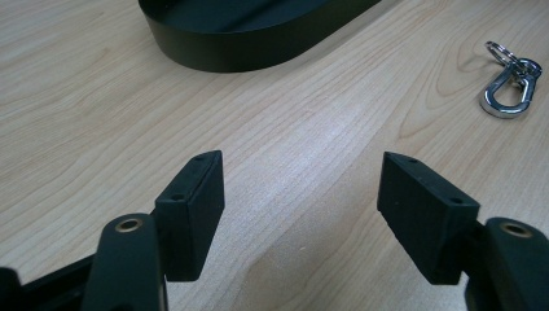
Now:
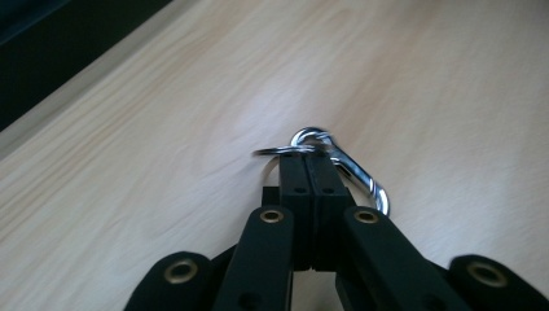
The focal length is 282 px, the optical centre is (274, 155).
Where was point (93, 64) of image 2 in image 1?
[367, 11]
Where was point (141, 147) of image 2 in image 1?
[421, 53]
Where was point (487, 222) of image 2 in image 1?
out of view
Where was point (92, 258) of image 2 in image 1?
[413, 100]
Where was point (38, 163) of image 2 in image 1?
[354, 55]
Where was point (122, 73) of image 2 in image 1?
[389, 17]
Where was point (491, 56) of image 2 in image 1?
out of view
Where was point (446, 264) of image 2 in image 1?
out of view
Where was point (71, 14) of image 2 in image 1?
out of view
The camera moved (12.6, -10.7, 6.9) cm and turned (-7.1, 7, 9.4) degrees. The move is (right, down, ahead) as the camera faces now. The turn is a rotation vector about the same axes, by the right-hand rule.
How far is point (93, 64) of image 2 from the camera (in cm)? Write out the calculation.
In image 1: (367, 11)
Lens distortion: small
With the camera's turn undone = (367, 11) rotated by (7.1, -7, -9.4) degrees = (307, -43)
Shift in x = 307 - 93 = 214 px
Pixels from centre = 307 - 274 = 33 px
Depth = (focal length × move right - pixels from centre × move ahead) / shift = (282 × 12.6 - 33 × 6.9) / 214 = (3553.2 - 227.7) / 214 = 3325.5 / 214 = 15.5 cm
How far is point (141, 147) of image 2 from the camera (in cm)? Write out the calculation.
In image 1: (421, 53)
Lens distortion: small
With the camera's turn undone = (421, 53) rotated by (7.1, -7, -9.4) degrees = (366, -2)
Shift in x = 366 - 141 = 225 px
Pixels from centre = 366 - 274 = 92 px
Depth = (focal length × move right - pixels from centre × move ahead) / shift = (282 × 12.6 - 92 × 6.9) / 225 = (3553.2 - 634.8) / 225 = 2918.4 / 225 = 13.0 cm
